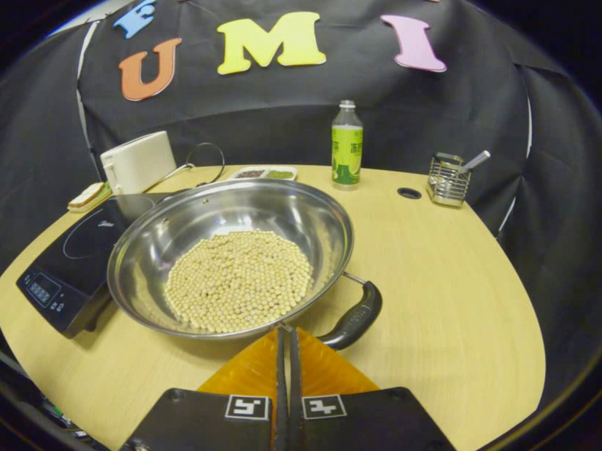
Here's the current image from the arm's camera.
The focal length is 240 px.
- measured distance the spot at (324, 404) to the pot handle located at (354, 320): 93 mm
- dist the spot at (321, 68) to the spot at (163, 206): 650 mm
- the spot at (163, 206) depth estimate: 300 mm
- the pot handle located at (354, 320) depth (from camera): 146 mm
- depth reading for the spot at (253, 309): 216 mm
- the spot at (324, 404) vs the spot at (176, 210) nearer camera: The spot at (324, 404)
- the spot at (238, 193)–the spot at (218, 304) distance: 196 mm
- depth gap the spot at (321, 68) vs the spot at (218, 304): 351 mm
